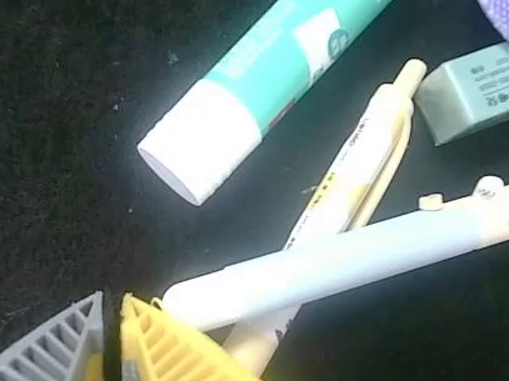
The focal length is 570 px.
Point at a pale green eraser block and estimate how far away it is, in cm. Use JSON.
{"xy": [492, 90], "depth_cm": 13.1}
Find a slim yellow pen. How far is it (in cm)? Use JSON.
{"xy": [362, 153], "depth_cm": 13.4}
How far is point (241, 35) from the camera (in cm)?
14.5
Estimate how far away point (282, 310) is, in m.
0.128
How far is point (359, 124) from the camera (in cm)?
13.8
